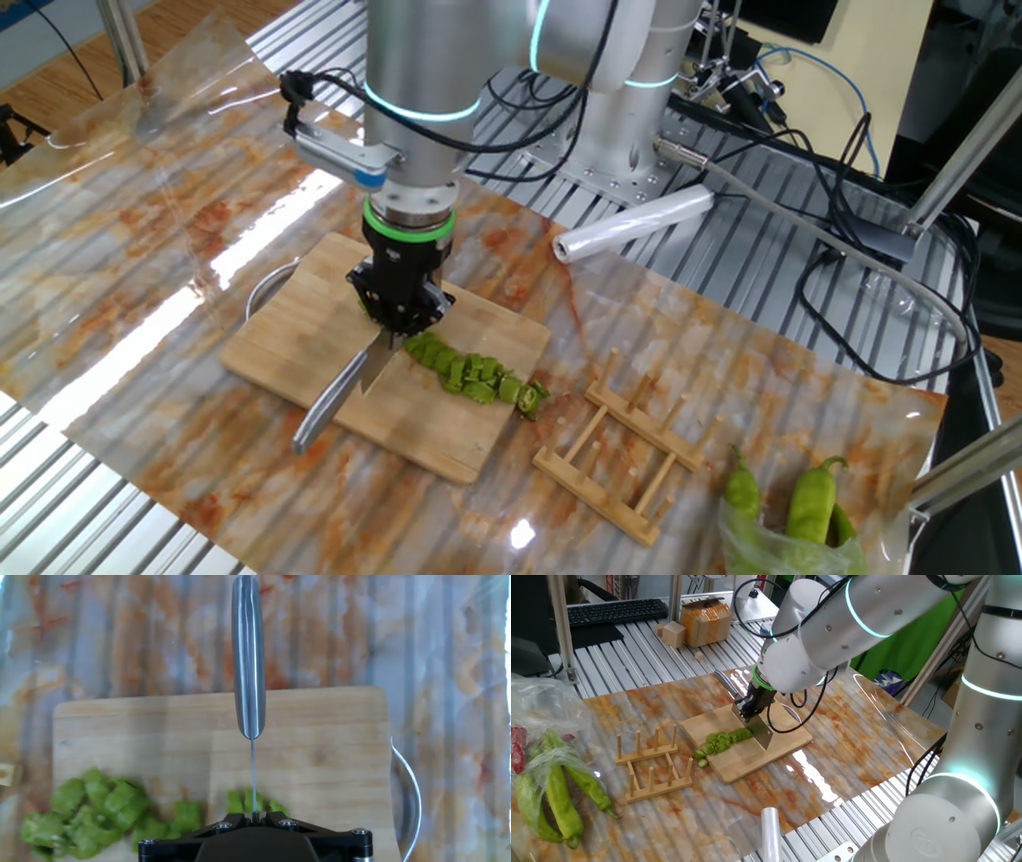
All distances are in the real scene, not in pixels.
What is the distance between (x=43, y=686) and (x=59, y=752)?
0.08m

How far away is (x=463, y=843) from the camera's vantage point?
0.36m

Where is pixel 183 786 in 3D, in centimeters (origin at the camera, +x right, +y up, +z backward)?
(-7.5, -6.2, -35.8)

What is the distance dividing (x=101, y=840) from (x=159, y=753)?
0.10 metres

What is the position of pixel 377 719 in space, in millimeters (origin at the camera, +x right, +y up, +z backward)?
(118, 4, -358)

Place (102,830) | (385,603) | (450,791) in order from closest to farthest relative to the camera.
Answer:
(102,830) → (450,791) → (385,603)

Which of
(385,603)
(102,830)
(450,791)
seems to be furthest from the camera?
(385,603)

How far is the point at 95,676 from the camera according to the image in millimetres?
392

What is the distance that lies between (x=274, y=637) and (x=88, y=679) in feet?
0.67

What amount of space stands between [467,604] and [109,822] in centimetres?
42.8

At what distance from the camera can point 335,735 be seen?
35.7 centimetres

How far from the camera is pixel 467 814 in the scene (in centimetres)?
36.0

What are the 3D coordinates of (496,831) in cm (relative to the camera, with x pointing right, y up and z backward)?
(23.7, -10.7, -35.7)

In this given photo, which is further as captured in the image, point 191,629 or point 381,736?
point 191,629

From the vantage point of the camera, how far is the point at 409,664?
379 millimetres

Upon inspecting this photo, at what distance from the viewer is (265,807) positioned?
35.3cm

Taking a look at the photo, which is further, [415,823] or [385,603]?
[385,603]

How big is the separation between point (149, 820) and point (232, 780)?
88 mm

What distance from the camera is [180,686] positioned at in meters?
0.39

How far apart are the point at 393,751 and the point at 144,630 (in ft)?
0.96

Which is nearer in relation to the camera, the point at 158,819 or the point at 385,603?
the point at 158,819

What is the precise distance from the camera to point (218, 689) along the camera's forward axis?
38.5 cm

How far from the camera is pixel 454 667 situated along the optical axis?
1.234 ft
